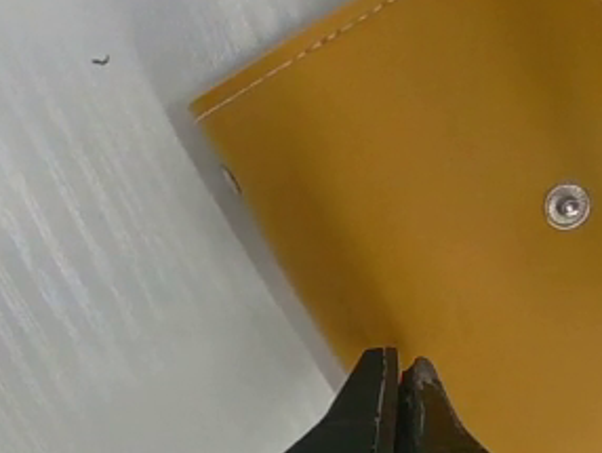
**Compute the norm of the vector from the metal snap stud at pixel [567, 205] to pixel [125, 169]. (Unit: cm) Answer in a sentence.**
I'd say 8.3 centimeters.

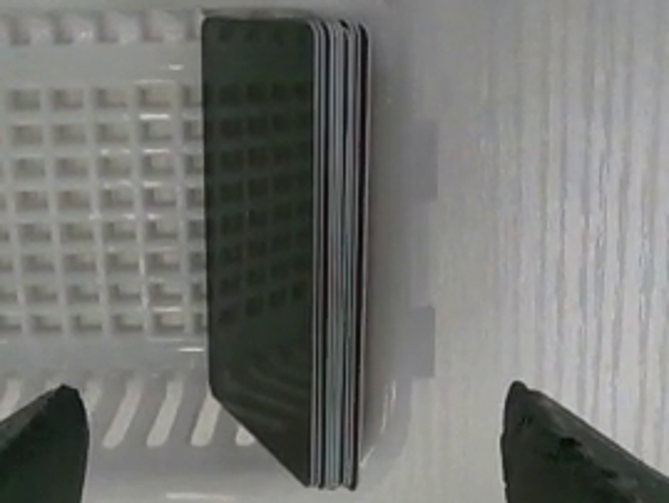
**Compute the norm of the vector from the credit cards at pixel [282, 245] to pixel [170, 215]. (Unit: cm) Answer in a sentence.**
I'd say 4.8 centimeters.

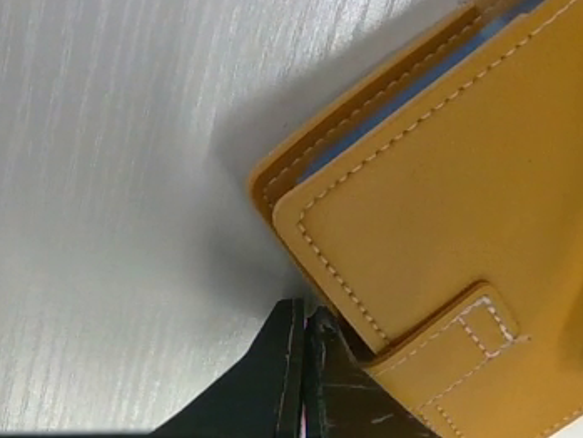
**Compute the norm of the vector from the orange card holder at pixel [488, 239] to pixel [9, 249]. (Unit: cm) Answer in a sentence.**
I'd say 9.2 centimeters.

